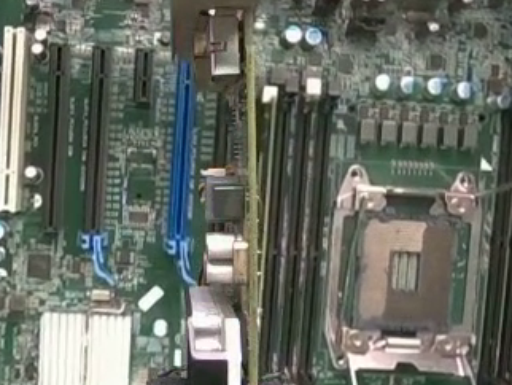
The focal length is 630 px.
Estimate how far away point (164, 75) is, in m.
0.305
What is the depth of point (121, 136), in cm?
30.6
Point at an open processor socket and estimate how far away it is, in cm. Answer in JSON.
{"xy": [399, 271], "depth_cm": 31.5}
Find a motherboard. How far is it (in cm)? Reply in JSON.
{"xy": [120, 186], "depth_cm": 30.7}
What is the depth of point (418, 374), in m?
0.318
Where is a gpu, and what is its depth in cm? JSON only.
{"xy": [215, 377], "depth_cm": 12.9}
